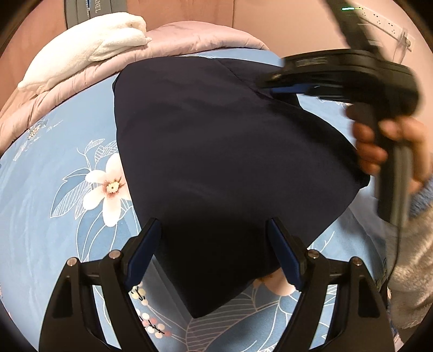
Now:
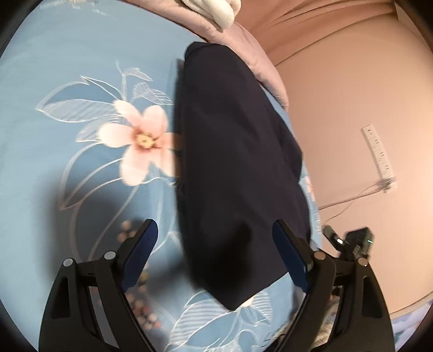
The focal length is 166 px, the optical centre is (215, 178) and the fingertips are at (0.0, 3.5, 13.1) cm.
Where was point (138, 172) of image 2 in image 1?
[115, 212]
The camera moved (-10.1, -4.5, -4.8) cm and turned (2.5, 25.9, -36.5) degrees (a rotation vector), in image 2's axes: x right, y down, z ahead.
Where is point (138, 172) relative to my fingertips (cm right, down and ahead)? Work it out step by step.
Match in image 1: (115, 212)
Lens distortion: too large to triangulate
Estimated depth ≈ 14.1 cm
Right of the camera ≈ -7.0 cm
Down from the camera ≈ -0.5 cm
Offset = (right, down, depth) - fingertips = (-7.0, -0.5, 14.1) - (0.0, 3.5, 13.1) = (-7.0, -4.0, 1.0) cm
Would closing now pinch that exact spot? no
